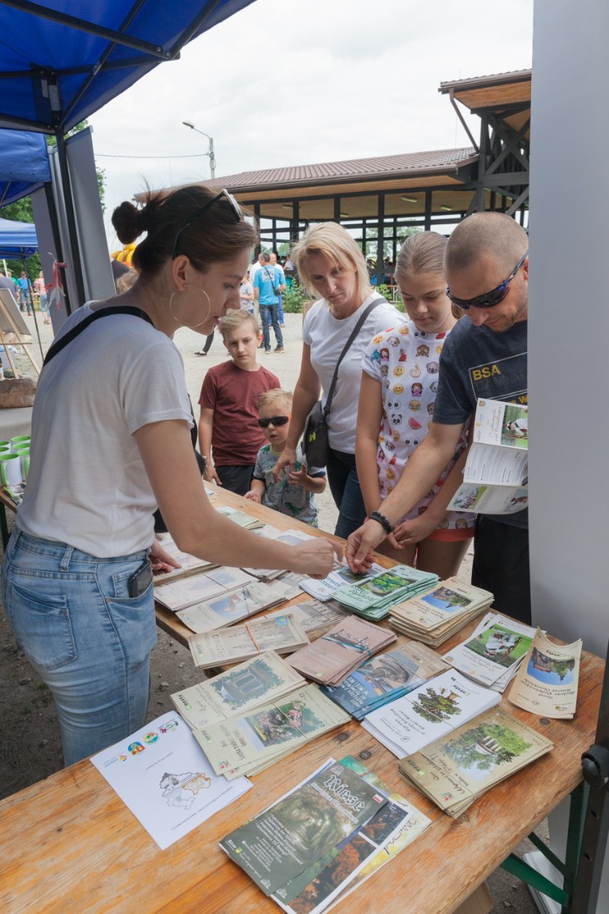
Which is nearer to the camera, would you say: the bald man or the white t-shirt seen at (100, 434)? white t-shirt
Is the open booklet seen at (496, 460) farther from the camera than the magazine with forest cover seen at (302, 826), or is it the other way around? open booklet
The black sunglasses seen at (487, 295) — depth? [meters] 1.50
